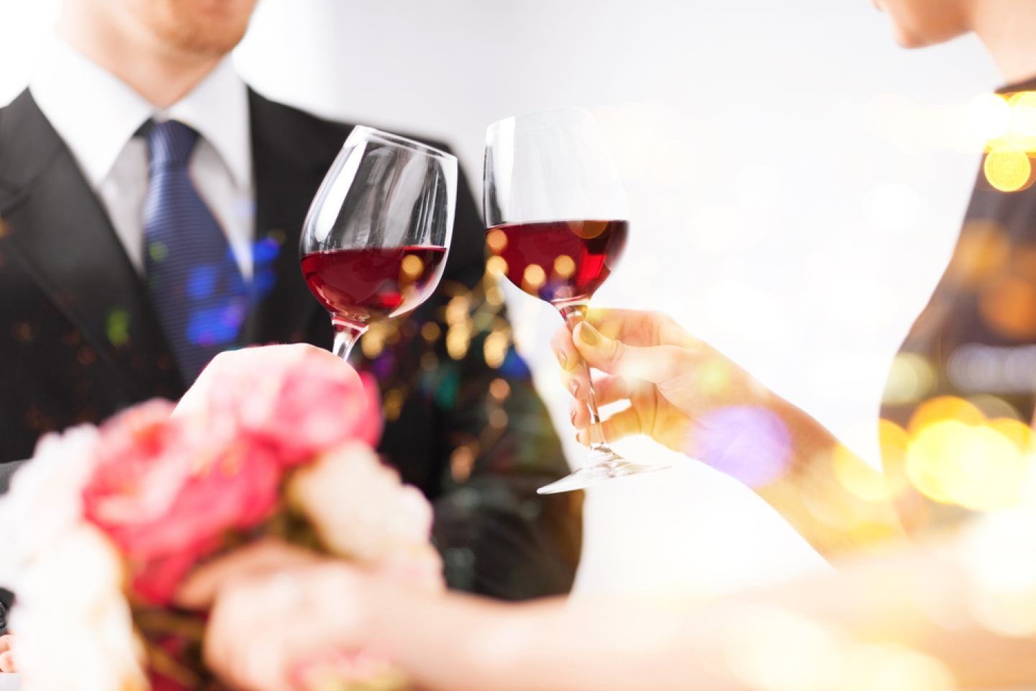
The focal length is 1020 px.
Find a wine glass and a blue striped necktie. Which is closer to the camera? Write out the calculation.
Wine glass: pixel (557, 235), depth ≈ 58.5 cm
Blue striped necktie: pixel (188, 257), depth ≈ 78.7 cm
Depths: 58.5 < 78.7
Answer: wine glass
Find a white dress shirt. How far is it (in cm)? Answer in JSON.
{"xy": [126, 155], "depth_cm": 80.1}
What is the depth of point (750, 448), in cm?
67.6
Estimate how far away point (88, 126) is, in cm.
79.3
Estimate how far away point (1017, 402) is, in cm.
77.9
